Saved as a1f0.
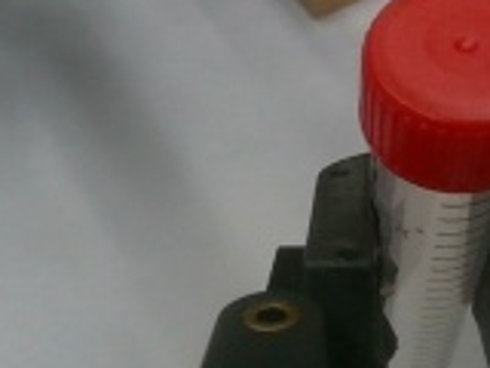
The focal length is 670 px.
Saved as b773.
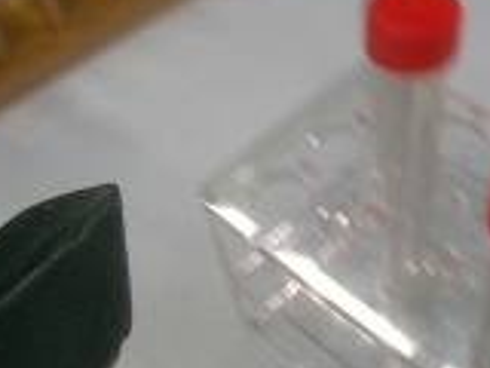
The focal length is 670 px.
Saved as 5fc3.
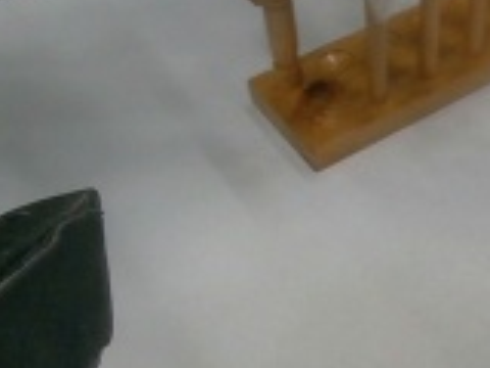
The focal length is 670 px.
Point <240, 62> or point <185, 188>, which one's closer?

Point <185, 188>.

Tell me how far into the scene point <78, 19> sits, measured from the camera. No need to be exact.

Roughly 45 centimetres.

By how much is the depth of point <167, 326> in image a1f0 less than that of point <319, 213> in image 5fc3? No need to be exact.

8 centimetres.

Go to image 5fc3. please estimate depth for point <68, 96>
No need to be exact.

Roughly 39 centimetres.

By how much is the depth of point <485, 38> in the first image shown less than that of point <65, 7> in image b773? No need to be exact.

29 centimetres.

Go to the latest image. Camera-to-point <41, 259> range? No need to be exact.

Roughly 8 centimetres.

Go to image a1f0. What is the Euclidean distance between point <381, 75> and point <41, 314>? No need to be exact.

Roughly 18 centimetres.

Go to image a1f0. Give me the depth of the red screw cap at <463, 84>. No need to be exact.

Roughly 6 centimetres.

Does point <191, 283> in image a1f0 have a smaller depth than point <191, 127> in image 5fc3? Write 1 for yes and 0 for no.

1

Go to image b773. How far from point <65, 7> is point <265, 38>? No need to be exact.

Roughly 10 centimetres.

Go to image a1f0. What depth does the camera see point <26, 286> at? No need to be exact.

Roughly 23 centimetres.

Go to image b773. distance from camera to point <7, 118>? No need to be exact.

Roughly 33 centimetres.

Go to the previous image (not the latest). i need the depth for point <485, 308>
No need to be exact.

Roughly 14 centimetres.

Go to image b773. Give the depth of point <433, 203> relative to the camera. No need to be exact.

Roughly 17 centimetres.

